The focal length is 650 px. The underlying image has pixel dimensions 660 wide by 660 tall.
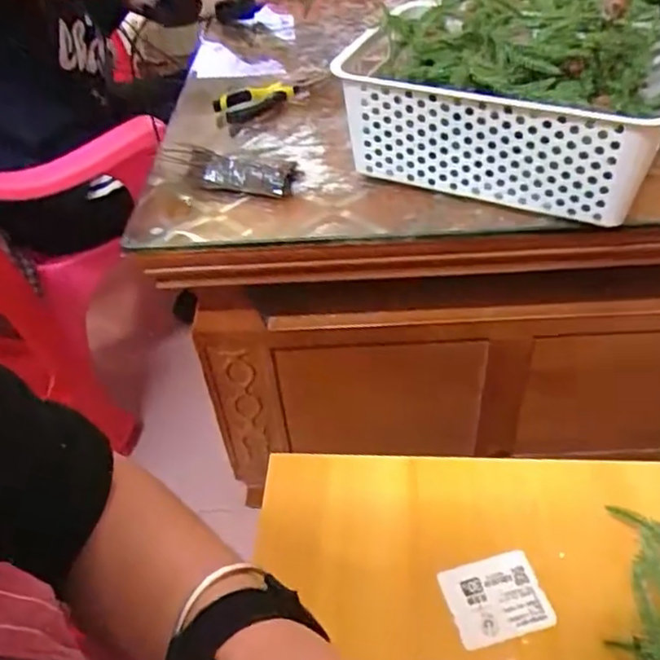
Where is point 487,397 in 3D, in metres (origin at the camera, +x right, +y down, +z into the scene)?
(0.198, 0.084, 0.812)

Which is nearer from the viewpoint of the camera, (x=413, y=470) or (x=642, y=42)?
(x=413, y=470)

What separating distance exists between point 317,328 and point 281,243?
153 mm

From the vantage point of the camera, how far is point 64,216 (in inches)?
41.43

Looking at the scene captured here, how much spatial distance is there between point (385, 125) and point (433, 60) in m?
0.08

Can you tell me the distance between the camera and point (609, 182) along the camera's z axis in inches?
22.12

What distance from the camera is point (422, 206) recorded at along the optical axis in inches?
26.60

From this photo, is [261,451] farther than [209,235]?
Yes

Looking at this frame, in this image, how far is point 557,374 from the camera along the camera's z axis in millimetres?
817

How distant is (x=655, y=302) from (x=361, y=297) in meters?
0.34

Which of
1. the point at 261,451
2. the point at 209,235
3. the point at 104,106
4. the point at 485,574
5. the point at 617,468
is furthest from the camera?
the point at 104,106

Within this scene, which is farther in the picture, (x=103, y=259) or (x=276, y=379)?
(x=103, y=259)

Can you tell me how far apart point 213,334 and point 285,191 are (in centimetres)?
19.6

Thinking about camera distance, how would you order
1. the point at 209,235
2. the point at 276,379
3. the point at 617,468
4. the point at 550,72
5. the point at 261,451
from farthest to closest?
the point at 261,451 → the point at 276,379 → the point at 209,235 → the point at 550,72 → the point at 617,468

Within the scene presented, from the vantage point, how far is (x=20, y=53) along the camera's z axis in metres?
0.90

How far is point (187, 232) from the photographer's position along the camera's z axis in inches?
26.04

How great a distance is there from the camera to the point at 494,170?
60.9cm

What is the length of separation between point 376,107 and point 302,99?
0.841ft

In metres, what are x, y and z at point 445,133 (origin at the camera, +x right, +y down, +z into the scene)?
(0.107, -0.183, 0.603)

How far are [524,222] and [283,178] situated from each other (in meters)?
0.24

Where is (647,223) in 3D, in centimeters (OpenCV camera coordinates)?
(30.1, -10.1, 61.4)

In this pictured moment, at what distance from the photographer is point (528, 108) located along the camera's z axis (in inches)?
21.39

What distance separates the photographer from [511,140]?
1.886ft
